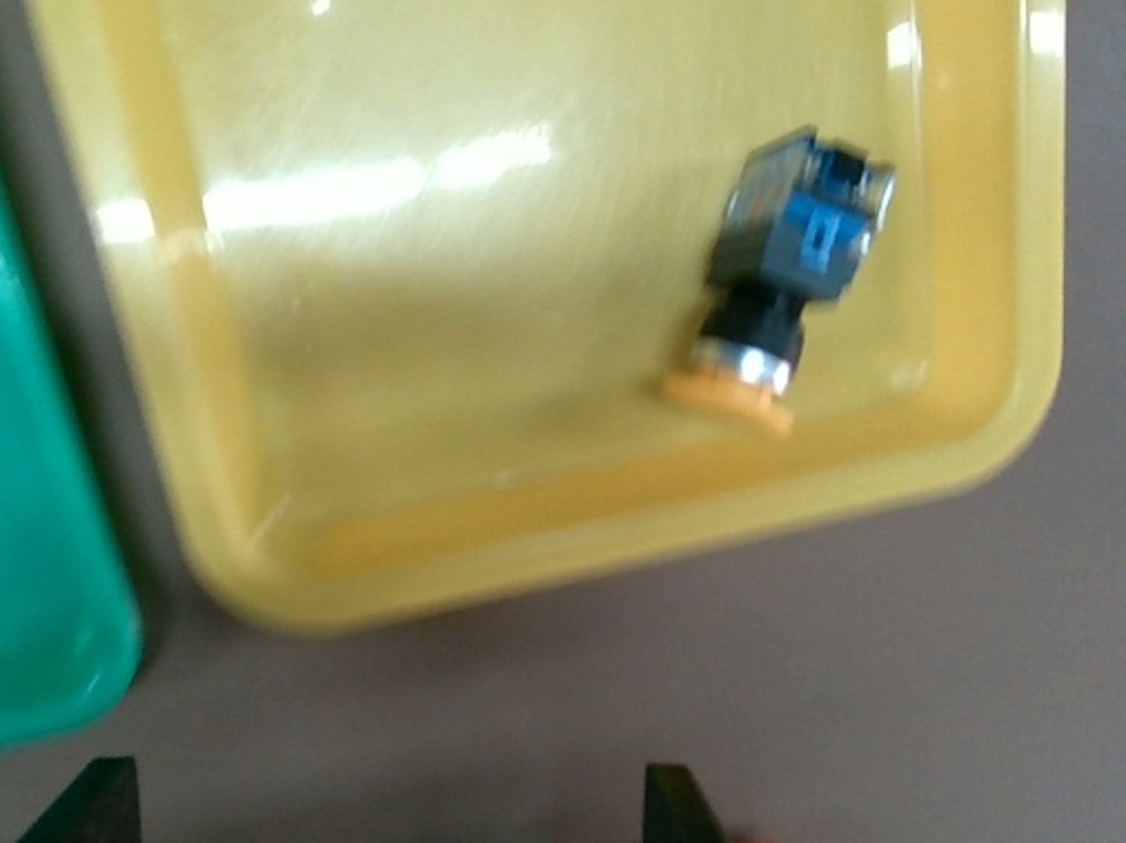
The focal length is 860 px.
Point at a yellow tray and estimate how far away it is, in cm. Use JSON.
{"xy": [475, 227], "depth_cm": 25.6}
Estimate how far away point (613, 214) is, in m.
0.26
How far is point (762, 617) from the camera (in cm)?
29.8
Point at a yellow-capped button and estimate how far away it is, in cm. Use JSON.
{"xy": [782, 270], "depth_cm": 23.5}
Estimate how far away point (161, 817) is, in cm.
29.0
